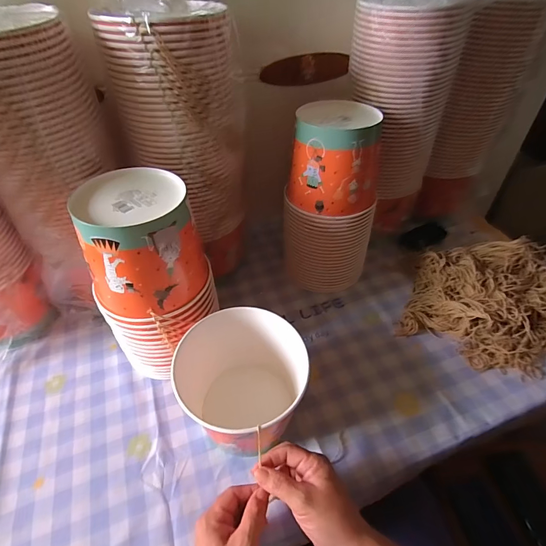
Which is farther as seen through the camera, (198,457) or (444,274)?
(444,274)

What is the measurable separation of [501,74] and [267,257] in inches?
20.98

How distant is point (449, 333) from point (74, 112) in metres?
0.64

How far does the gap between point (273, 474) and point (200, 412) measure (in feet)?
0.58

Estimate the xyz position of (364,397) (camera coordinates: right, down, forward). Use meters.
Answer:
(0.139, 0.190, 0.519)

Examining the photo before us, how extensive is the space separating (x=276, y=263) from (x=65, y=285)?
390 mm

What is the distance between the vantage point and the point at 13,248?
1.692 ft

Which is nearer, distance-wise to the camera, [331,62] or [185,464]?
[185,464]

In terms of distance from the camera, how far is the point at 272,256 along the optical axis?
29.36 inches

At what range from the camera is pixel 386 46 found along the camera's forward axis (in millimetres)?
496

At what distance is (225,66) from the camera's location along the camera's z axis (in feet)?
1.43

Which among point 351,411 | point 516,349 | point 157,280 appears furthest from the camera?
point 516,349

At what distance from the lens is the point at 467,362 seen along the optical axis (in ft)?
1.83

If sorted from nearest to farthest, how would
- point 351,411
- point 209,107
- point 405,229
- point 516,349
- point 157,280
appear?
point 157,280, point 209,107, point 351,411, point 516,349, point 405,229

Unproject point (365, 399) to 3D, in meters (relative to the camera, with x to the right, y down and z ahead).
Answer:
(0.139, 0.192, 0.516)

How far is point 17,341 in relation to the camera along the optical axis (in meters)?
0.59

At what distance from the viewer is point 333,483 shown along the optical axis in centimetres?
35.1

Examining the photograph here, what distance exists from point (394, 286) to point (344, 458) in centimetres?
35.5

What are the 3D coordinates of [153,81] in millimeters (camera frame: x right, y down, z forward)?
(-144, -232, 413)

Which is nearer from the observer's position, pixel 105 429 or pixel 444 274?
pixel 105 429

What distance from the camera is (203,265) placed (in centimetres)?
48.1

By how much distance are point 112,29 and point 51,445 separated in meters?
0.54

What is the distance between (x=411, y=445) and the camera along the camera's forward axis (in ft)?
1.55
